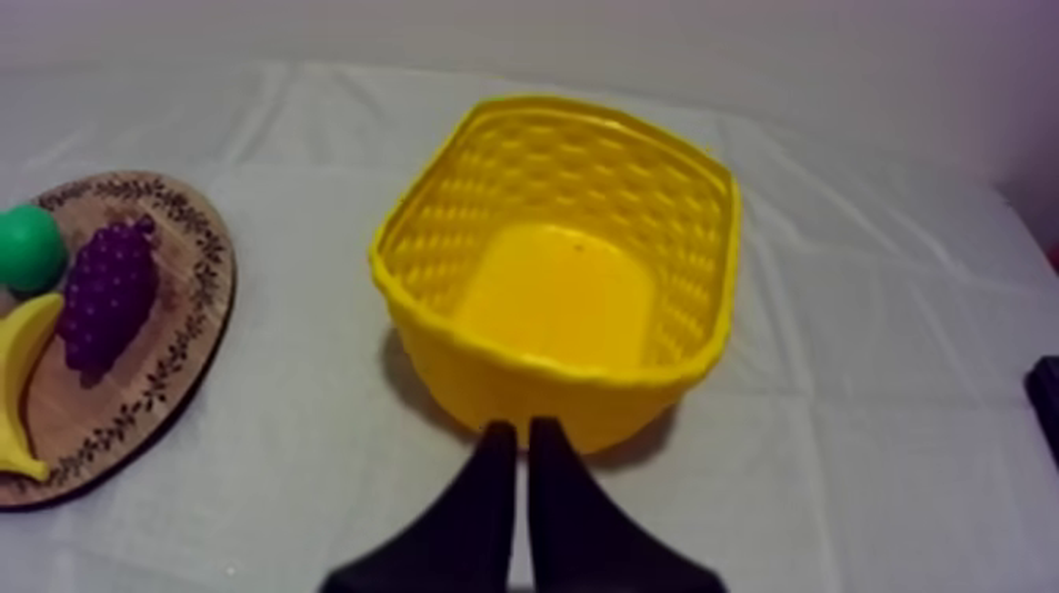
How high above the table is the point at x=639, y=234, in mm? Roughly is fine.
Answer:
20
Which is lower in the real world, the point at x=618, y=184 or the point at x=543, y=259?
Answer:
point at x=543, y=259
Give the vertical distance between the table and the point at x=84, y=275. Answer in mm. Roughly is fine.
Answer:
46
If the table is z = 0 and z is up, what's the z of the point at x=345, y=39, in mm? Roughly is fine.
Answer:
25
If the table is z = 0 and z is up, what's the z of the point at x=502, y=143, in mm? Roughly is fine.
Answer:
72
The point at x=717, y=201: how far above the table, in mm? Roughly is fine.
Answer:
81
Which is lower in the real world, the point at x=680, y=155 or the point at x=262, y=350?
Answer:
point at x=262, y=350
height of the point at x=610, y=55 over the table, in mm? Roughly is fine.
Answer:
38
